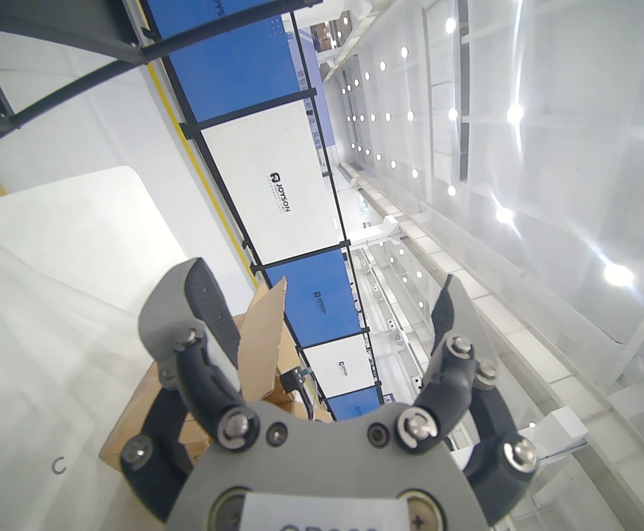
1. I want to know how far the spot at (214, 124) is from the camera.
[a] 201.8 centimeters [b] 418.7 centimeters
[a] 201.8 centimeters
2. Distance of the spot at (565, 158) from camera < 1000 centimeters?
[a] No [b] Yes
[b] Yes
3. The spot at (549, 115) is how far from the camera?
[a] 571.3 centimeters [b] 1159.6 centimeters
[a] 571.3 centimeters
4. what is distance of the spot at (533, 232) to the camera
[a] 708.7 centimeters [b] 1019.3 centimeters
[a] 708.7 centimeters
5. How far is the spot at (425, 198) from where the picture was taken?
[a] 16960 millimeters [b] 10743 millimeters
[b] 10743 millimeters
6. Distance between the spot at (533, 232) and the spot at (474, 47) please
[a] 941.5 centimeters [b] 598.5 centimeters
[b] 598.5 centimeters
